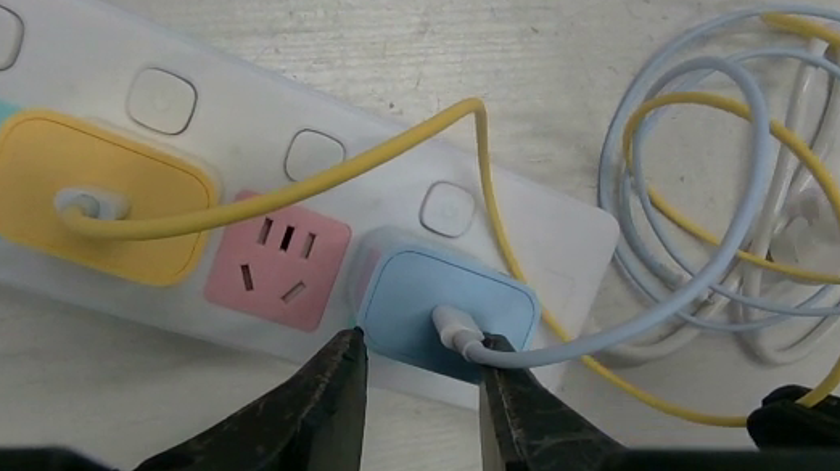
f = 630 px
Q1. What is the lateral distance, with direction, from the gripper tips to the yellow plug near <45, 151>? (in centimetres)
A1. Roughly 8.7 centimetres left for the yellow plug near <45, 151>.

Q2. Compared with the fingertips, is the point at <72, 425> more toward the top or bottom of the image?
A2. The point at <72, 425> is closer to the bottom edge than the fingertips.

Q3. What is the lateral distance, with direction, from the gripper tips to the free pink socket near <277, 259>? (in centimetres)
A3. Roughly 4.2 centimetres left for the free pink socket near <277, 259>.

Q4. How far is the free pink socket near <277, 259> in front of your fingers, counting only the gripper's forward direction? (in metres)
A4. It's 0.034 metres.

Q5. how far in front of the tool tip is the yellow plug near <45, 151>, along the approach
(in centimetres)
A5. 3.1 centimetres ahead.

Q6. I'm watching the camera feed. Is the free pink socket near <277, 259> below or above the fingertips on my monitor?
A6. In the picture, the free pink socket near <277, 259> is above the fingertips.

